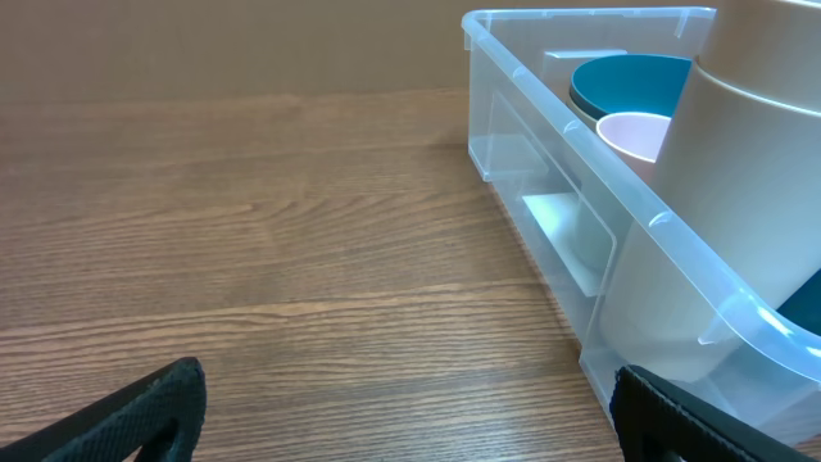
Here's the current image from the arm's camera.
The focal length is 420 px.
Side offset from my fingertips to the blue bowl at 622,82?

right by 21 cm

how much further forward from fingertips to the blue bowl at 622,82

38 cm

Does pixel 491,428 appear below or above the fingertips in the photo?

below

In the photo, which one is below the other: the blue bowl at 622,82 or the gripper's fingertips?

the gripper's fingertips

